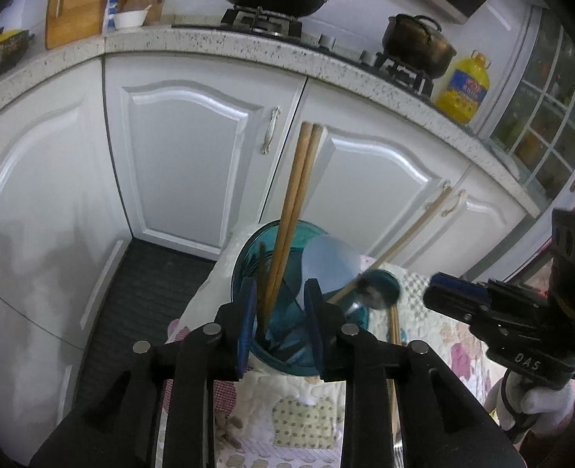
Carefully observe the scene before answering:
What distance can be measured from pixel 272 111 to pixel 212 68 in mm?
145

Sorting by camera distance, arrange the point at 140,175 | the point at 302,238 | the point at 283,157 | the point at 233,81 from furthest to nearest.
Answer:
1. the point at 140,175
2. the point at 283,157
3. the point at 233,81
4. the point at 302,238

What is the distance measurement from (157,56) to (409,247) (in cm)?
83.9

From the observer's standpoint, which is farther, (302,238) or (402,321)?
(402,321)

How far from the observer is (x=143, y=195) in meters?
0.590

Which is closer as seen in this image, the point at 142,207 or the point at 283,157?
the point at 283,157

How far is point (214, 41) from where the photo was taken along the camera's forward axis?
0.276 meters

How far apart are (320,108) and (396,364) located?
0.431 metres

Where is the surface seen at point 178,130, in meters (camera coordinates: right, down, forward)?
(-0.236, -0.225, 0.432)

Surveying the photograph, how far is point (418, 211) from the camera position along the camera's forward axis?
56.3 centimetres

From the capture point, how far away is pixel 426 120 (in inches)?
13.97

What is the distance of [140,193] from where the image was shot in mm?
583

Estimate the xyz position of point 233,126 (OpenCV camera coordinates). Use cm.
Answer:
(-10.7, -21.6, 42.7)

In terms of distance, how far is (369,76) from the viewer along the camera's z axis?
1.026ft

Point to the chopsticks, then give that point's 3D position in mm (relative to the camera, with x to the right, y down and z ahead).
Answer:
(393, 324), at (168, 141, 321)

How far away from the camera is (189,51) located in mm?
299

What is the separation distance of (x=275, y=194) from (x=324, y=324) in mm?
498

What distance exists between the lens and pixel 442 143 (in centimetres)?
40.3
